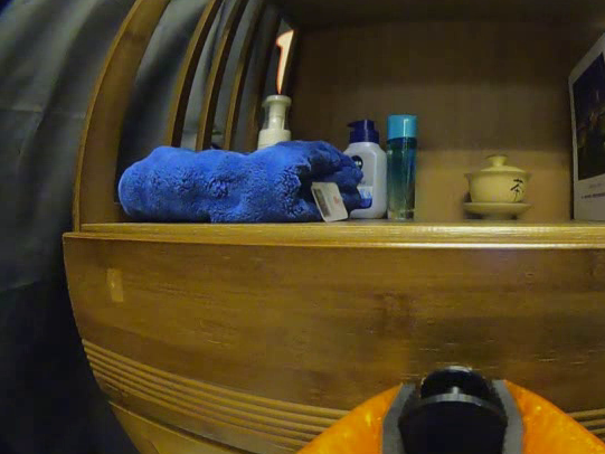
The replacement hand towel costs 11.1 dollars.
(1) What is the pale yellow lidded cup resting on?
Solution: It is resting on a matching saucer on the wooden shelf.
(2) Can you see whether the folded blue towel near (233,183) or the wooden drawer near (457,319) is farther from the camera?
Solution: The folded blue towel.
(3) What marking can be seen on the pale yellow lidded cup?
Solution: It has a dark Chinese character on its side.
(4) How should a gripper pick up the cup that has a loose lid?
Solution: Lift it gently from below by its saucer and keep it level so the lid doesn't slide off.
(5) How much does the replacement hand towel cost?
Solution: 11.1 dollars
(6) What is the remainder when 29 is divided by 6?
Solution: The remainder is 5.
